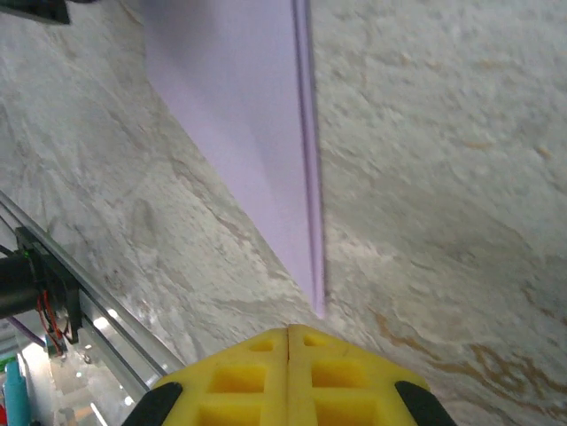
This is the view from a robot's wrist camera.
What is the current distance between the fingertips and the lilac paper sheet at x=229, y=61?
Answer: approx. 99 mm
